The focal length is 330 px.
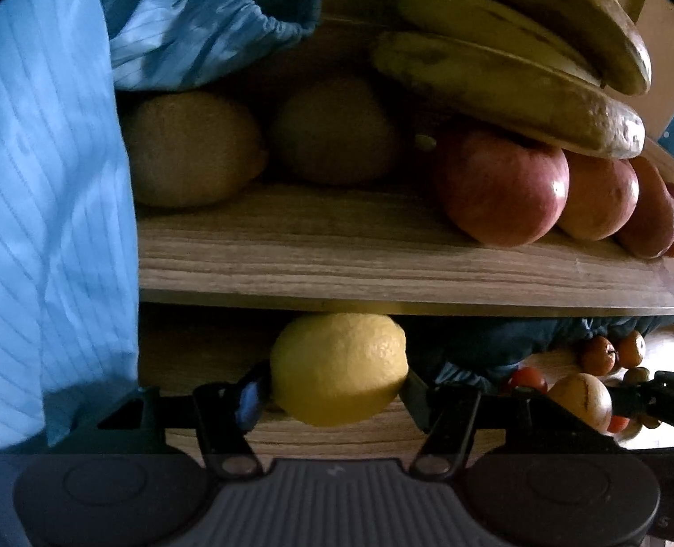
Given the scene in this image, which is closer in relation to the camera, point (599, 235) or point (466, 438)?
point (466, 438)

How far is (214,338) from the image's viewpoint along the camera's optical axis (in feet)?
0.537

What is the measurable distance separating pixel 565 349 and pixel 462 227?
145 millimetres

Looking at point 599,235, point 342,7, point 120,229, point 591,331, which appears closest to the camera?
point 120,229

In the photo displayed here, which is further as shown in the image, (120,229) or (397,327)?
(397,327)

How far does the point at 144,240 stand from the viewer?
11.6cm

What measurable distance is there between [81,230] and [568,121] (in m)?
0.151

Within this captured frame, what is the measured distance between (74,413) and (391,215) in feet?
0.530

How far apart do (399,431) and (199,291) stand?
0.379 ft

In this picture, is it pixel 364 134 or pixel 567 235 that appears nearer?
pixel 364 134

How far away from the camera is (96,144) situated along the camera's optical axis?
6.3 cm

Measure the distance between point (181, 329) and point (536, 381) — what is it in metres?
0.203

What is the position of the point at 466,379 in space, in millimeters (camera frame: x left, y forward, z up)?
(-69, 160, -56)

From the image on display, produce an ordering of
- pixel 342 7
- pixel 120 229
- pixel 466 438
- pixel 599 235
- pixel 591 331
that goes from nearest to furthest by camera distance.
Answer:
pixel 466 438, pixel 120 229, pixel 342 7, pixel 599 235, pixel 591 331

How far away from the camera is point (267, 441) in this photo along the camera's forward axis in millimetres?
139

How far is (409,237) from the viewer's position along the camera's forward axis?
5.29 inches

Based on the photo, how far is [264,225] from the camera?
12.8 cm

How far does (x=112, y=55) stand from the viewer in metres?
0.068

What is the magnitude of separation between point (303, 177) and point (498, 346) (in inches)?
4.83

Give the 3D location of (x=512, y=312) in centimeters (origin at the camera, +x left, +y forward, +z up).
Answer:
(-7.7, 13.1, -1.7)

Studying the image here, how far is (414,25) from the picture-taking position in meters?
0.102

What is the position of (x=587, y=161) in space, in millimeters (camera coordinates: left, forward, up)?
(-123, 122, 57)

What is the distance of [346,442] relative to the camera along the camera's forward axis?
144mm
